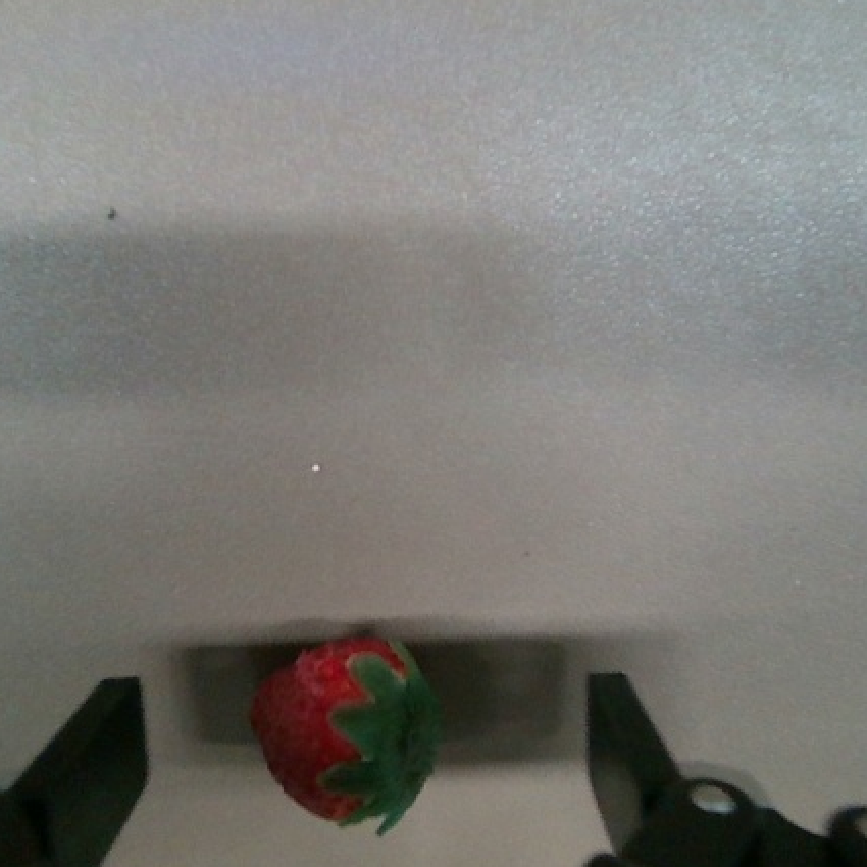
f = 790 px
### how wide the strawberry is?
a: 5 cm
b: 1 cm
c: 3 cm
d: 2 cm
c: 3 cm

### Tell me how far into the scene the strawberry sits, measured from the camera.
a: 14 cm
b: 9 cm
a: 14 cm

